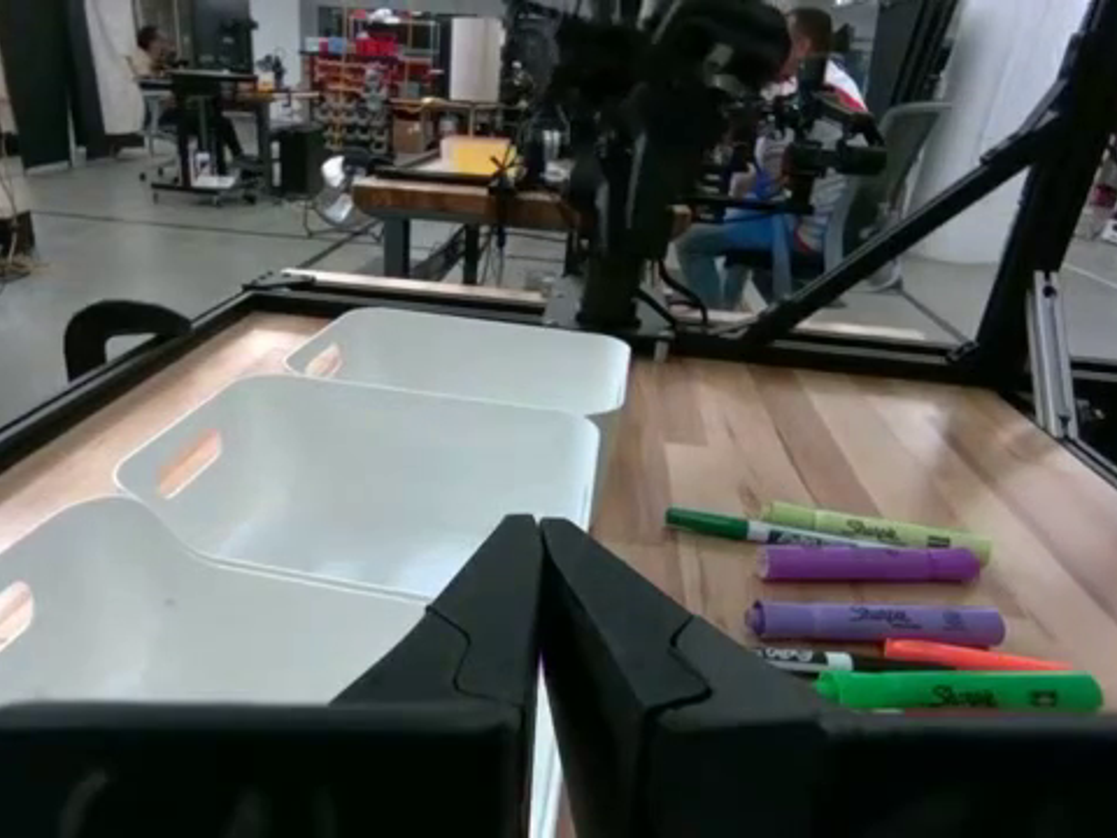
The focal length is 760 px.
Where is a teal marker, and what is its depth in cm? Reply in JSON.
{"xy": [687, 520], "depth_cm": 43.9}
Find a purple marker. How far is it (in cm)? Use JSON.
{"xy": [785, 620], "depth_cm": 35.3}
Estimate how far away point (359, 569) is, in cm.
38.5
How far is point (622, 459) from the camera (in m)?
0.53
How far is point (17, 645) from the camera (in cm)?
25.9
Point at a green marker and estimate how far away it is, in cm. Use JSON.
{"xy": [866, 690], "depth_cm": 31.3}
